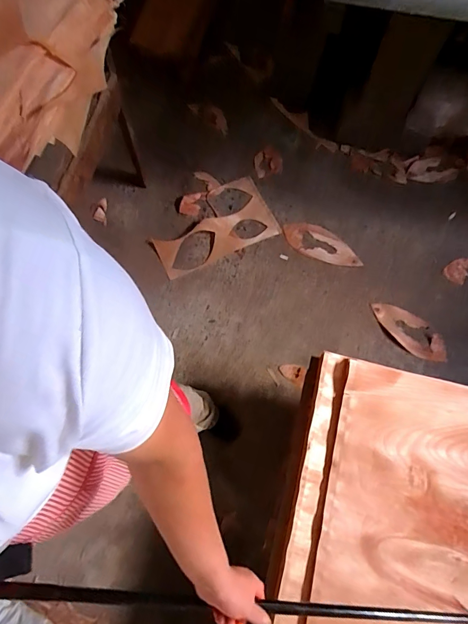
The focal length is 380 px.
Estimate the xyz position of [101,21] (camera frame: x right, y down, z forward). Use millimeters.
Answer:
(-329, -721, 942)

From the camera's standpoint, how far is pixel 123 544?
3.870 feet

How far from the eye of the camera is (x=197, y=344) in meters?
1.413

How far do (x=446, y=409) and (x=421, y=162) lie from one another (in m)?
1.179

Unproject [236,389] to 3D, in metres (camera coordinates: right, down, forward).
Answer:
(0.011, 0.282, 1.386)

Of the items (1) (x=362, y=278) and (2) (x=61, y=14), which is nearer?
(2) (x=61, y=14)

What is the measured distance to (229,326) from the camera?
1.457 m

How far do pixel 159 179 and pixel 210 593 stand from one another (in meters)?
1.661

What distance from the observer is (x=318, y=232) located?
159.0 centimetres

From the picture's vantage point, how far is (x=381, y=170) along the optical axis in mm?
1632

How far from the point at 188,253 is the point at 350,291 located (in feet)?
2.167

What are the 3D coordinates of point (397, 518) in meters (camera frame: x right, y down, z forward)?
(0.415, 0.525, 0.964)

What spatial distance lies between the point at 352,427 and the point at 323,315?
1.903 ft

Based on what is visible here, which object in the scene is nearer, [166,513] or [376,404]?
[166,513]

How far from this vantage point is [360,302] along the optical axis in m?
1.492

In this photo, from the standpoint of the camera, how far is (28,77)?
80.6 cm

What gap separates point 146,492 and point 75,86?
937mm

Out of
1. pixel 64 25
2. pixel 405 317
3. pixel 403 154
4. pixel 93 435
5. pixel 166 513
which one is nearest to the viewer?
pixel 93 435

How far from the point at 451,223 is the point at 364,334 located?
596mm

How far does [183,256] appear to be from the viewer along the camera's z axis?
1.517 m

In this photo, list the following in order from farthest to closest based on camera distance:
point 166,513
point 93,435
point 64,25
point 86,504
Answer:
point 64,25, point 86,504, point 166,513, point 93,435

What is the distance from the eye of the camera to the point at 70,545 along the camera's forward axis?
1175 millimetres

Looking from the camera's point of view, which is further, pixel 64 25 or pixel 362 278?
pixel 362 278
